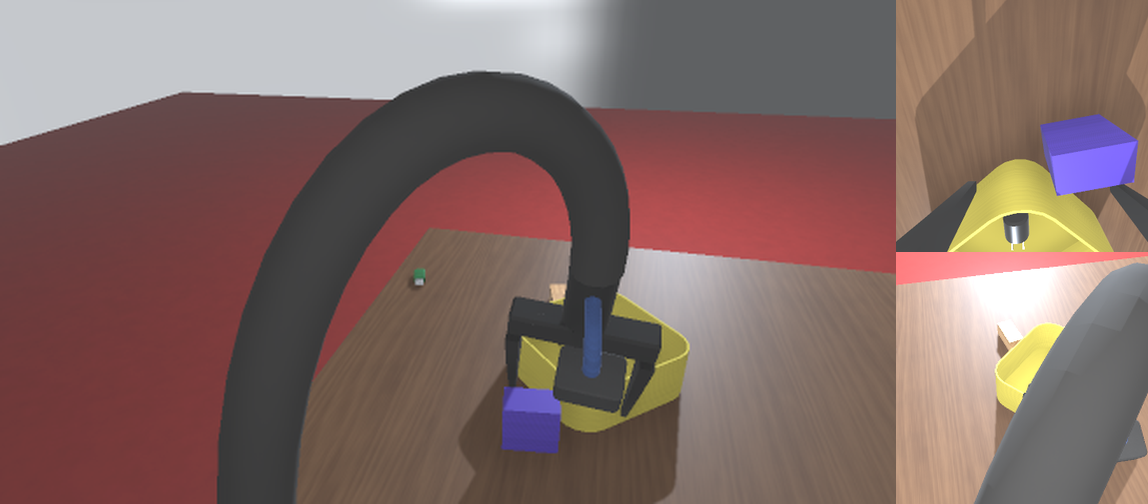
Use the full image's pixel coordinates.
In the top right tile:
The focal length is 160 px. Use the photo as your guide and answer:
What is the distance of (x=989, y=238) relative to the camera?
0.698 ft

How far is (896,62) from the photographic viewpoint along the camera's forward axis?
0.425 feet

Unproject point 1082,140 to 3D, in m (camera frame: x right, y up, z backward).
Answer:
(0.044, -0.010, -0.118)

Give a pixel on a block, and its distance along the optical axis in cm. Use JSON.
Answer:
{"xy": [1088, 154], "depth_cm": 10.8}

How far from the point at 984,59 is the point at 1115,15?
10.8 centimetres

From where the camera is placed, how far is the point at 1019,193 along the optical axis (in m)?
0.129

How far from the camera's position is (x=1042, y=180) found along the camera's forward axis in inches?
5.98

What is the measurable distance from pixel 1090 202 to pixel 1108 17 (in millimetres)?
194

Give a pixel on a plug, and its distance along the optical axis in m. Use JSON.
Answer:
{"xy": [1016, 228], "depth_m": 0.166}

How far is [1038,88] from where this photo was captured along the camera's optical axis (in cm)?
14.2

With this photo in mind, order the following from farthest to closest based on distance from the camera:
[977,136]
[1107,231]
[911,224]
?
[1107,231], [911,224], [977,136]

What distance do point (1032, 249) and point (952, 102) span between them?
218 millimetres

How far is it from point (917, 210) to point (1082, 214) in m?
0.184

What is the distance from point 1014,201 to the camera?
0.122m

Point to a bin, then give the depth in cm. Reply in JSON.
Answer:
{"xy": [1045, 238], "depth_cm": 21.7}

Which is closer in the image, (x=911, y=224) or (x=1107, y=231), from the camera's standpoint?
(x=911, y=224)

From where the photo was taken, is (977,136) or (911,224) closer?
(977,136)

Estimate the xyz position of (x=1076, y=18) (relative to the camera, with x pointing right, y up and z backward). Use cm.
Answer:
(4.2, 8.3, -12.2)

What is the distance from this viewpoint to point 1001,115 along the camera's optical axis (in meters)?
0.151

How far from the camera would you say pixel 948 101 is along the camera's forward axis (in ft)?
0.471
